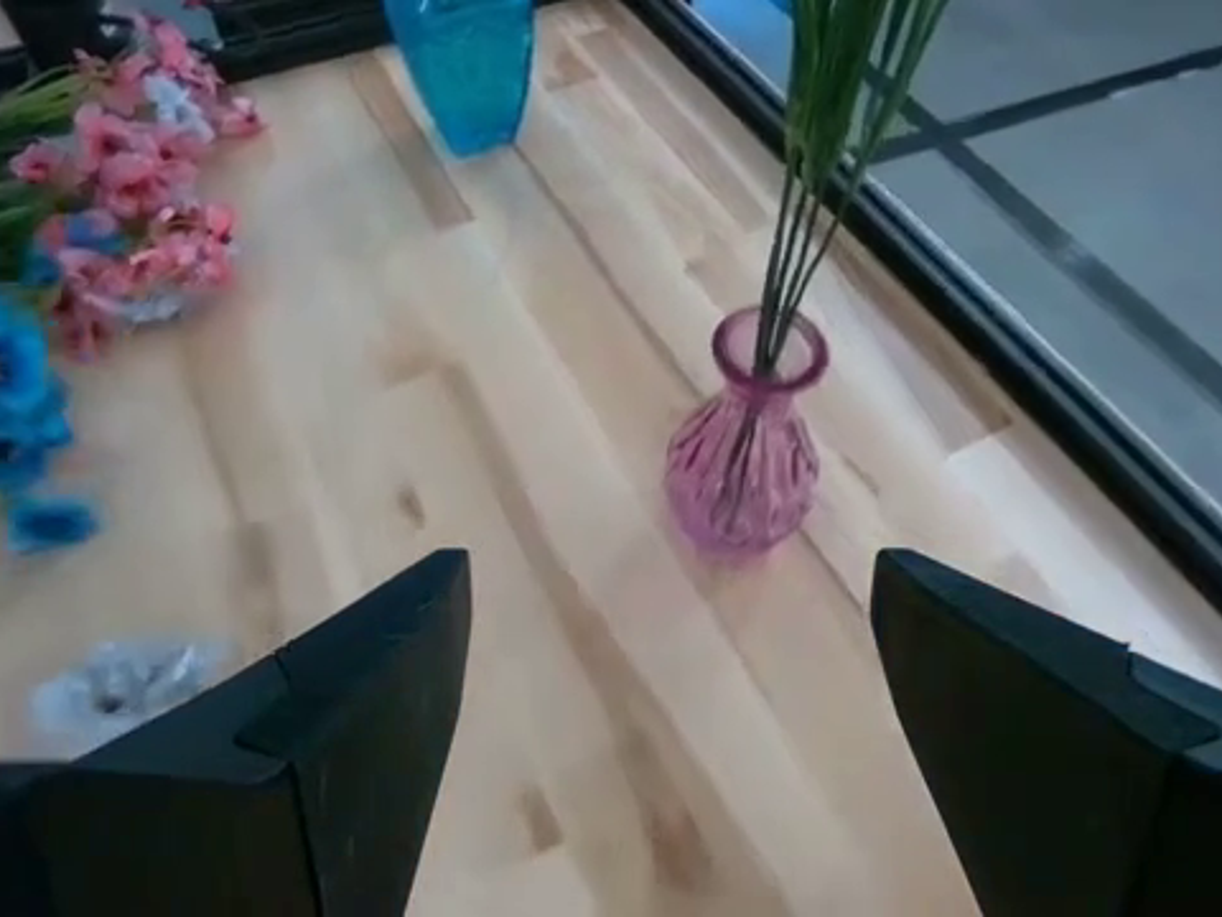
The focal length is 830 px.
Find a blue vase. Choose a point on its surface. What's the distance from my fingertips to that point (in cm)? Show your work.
Where the fingertips would meet: pixel (693, 590), depth ≈ 10.9 cm
Blue vase: pixel (462, 62), depth ≈ 44.9 cm
Ahead = object depth − fingertip depth = 44.9 − 10.9 = 34.0 cm
Right of the fingertips ≈ -9.3 cm
Down from the fingertips ≈ -22.9 cm
Total distance = √(ahead² + right² + down²) = √(34.0² + (-9.3)² + (-22.9)²) = 42.0 cm
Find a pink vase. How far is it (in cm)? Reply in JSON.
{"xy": [744, 459], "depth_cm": 29.3}
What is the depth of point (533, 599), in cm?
33.3
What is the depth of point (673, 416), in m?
0.387
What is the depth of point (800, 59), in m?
0.221
